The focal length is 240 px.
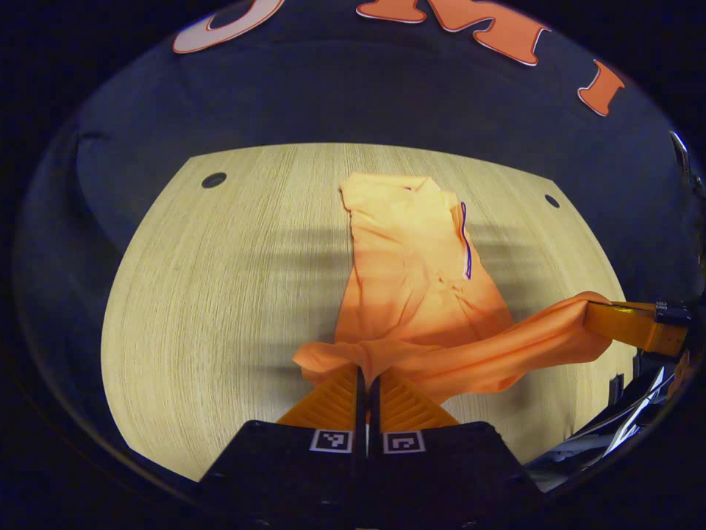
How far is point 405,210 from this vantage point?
33.4cm

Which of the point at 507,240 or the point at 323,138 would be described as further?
the point at 323,138

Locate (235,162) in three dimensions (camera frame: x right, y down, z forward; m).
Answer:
(-0.263, -0.258, 0.430)

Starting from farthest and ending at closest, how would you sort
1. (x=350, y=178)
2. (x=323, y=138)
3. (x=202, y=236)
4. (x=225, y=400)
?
(x=323, y=138), (x=350, y=178), (x=202, y=236), (x=225, y=400)

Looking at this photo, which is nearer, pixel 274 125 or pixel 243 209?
pixel 243 209

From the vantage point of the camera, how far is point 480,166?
18.63 inches

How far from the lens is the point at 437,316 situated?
0.24 m

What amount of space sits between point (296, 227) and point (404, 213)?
15.6 centimetres

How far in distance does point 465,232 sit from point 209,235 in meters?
0.39

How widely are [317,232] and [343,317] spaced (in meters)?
0.14

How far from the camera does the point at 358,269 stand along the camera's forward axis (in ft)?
0.91

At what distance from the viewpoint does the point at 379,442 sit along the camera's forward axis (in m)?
0.06

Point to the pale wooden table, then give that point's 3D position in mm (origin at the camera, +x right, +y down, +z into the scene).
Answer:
(212, 294), at (-175, 40, 255)

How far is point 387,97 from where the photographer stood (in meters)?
0.34

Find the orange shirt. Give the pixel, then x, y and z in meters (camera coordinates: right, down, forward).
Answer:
(412,273), at (0.072, 0.011, 0.274)

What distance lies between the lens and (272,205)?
34.5 cm

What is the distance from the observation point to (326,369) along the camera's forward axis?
0.487 ft

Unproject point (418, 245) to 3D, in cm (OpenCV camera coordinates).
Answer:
(8.7, -3.0, 30.2)

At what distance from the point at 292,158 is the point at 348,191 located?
0.610 ft
